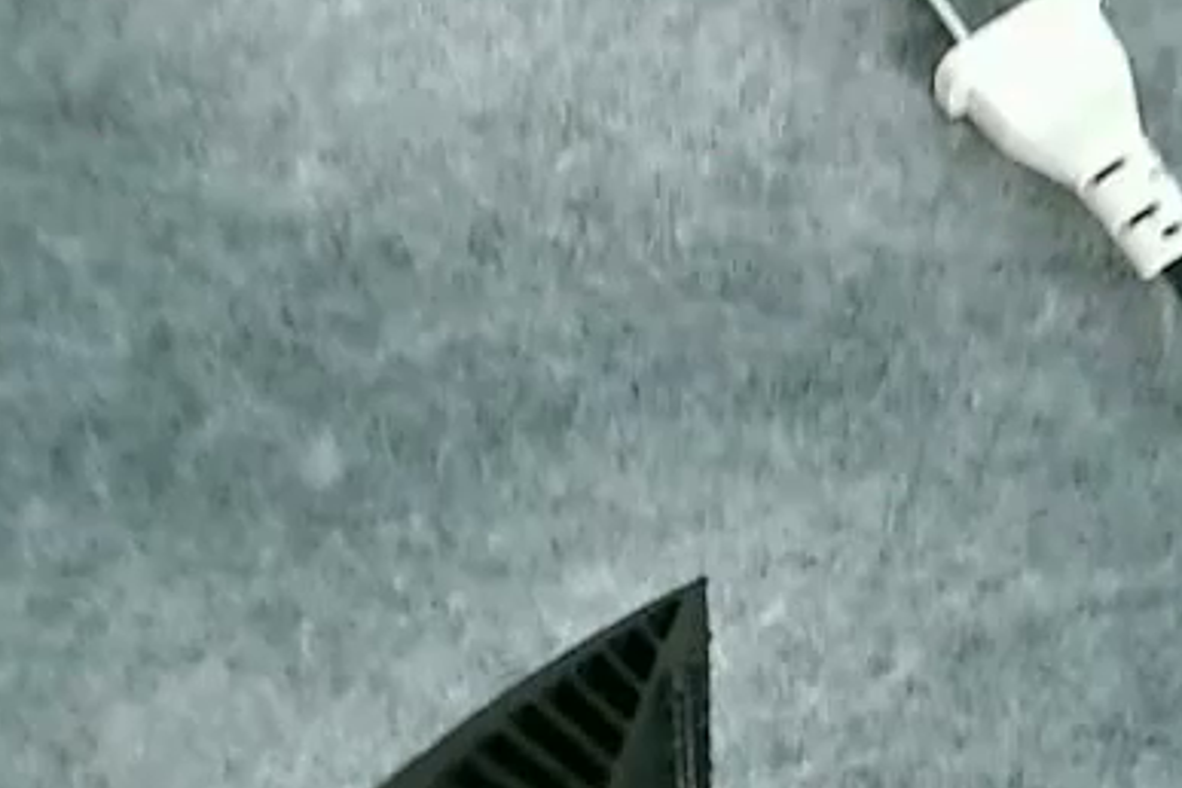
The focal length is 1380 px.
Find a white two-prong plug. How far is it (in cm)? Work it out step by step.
Location: (1036, 77)
Edge pixels: (985, 130), (1129, 70)
Apparent size = √((1129 - 985)² + (130 - 70)²) = 156 px
Actual size ≈ 1.9 cm
Distance from the camera = focal length × actual size / apparent size = 1380 × 1.9 / 156 = 16.8 cm
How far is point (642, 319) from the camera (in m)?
0.184
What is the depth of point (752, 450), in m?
0.182
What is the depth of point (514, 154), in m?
0.186
